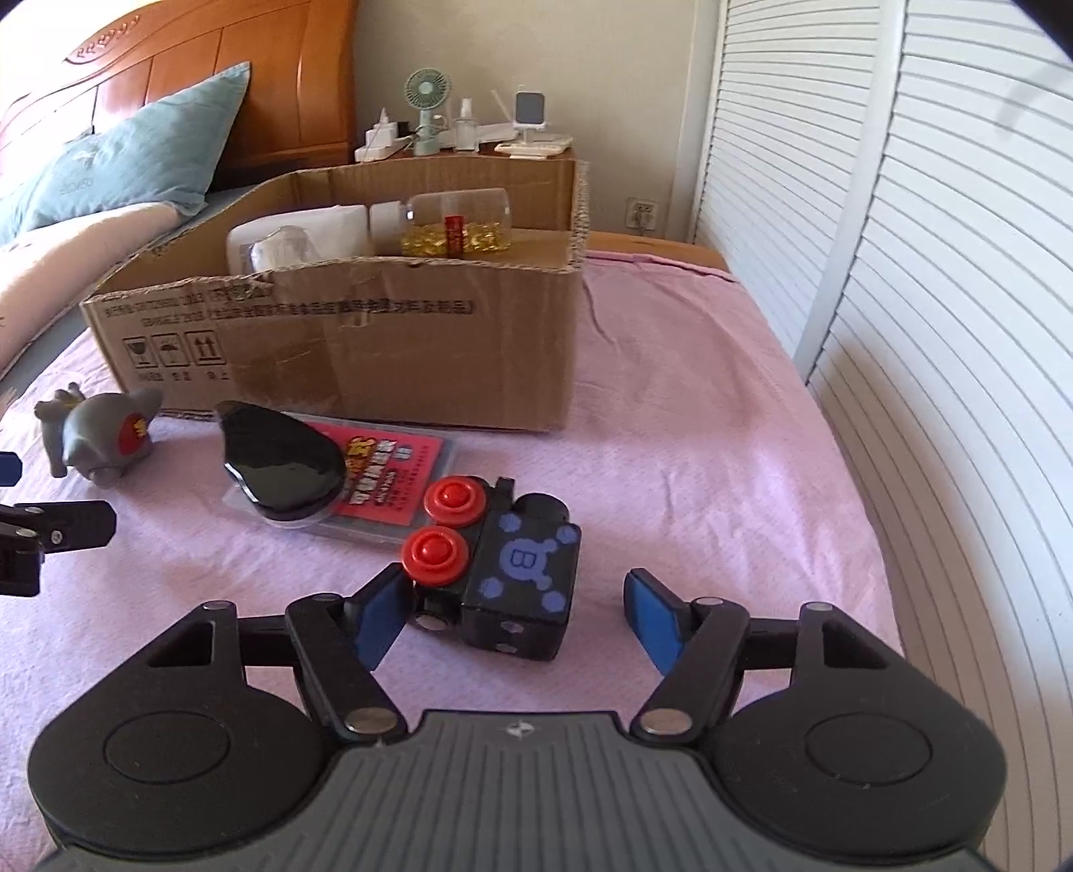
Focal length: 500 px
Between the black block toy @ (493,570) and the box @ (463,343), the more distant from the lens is the box.
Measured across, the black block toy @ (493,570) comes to 1.8 inches.
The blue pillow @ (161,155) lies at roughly 27.6 inches from the camera.
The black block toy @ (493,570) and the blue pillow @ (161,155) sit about 45.5 inches from each other.
